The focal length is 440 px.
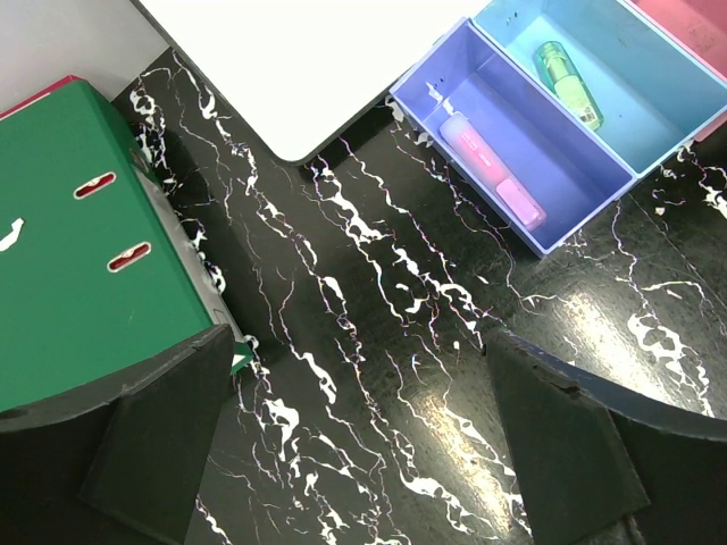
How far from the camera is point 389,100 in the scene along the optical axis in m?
0.413

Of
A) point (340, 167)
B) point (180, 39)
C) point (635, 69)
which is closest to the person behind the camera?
point (635, 69)

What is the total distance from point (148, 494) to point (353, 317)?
314 millimetres

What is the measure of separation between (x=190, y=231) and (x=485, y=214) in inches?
11.76

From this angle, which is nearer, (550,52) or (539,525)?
(539,525)

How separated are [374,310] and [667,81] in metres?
0.280

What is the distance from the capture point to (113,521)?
3.12 inches

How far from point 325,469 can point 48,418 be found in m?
0.365

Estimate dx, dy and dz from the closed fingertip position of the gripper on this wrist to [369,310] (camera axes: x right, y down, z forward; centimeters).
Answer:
(0.6, 1.1, 25.1)

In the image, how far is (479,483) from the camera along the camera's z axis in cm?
36.0

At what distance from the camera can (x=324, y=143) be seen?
1.324 ft

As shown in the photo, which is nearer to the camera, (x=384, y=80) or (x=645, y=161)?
(x=645, y=161)

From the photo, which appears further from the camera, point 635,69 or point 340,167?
point 340,167

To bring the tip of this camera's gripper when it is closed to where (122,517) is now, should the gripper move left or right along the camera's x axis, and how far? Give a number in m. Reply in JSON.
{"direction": "left", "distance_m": 0.043}

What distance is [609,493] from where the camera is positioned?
7.5 cm

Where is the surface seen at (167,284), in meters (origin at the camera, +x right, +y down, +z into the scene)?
(-0.166, 0.007, 0.371)

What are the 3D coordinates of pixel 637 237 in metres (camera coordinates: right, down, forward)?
(0.213, -0.030, 0.342)

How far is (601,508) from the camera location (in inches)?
3.06

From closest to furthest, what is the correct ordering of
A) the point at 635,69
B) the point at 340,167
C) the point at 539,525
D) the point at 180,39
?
the point at 539,525 → the point at 635,69 → the point at 180,39 → the point at 340,167

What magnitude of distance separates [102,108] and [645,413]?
0.510m

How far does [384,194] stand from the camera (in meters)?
0.405

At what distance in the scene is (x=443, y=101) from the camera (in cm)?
39.0

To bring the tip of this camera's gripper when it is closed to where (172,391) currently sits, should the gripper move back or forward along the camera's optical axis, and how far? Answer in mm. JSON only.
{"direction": "back", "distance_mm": 48}

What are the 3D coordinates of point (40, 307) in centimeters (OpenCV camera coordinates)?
(-27.8, 2.6, 37.5)

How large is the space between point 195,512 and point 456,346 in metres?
0.305

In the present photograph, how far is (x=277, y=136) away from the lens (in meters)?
0.398

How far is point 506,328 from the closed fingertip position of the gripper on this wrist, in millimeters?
247
